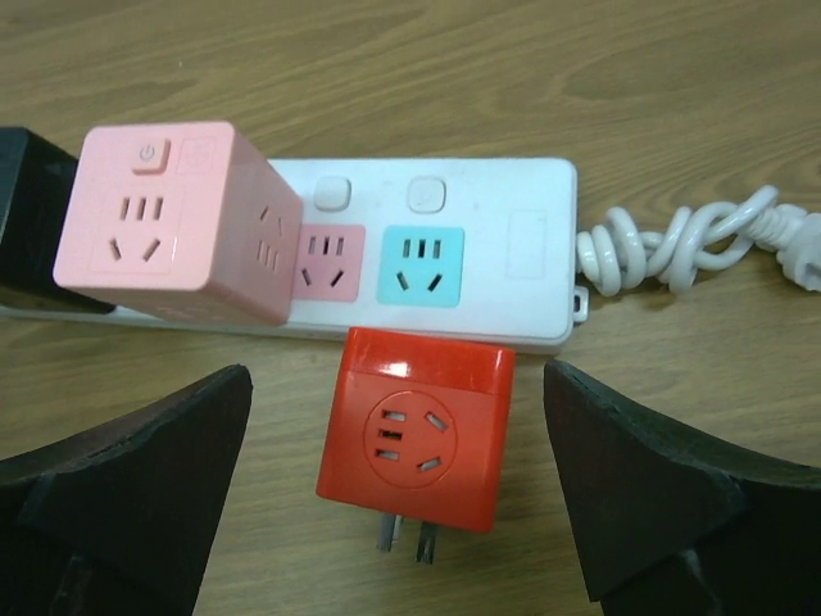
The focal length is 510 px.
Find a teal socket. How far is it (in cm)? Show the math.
Position in the image: (420, 263)
Edges: (380, 263), (462, 268)
Span in pixels = √((462 - 380)² + (268 - 263)²) = 82 px
True span ≈ 3.4 cm
Depth = focal length · true span / span in pixels = 510 · 3.4 / 82 = 21.1 cm
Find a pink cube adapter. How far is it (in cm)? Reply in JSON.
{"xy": [168, 218], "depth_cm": 16.3}
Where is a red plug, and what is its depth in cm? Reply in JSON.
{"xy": [417, 443], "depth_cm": 16.4}
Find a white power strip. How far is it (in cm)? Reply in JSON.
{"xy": [513, 257], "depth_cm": 20.3}
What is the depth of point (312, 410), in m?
0.233
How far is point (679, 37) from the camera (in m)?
0.242
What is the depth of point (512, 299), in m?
0.199
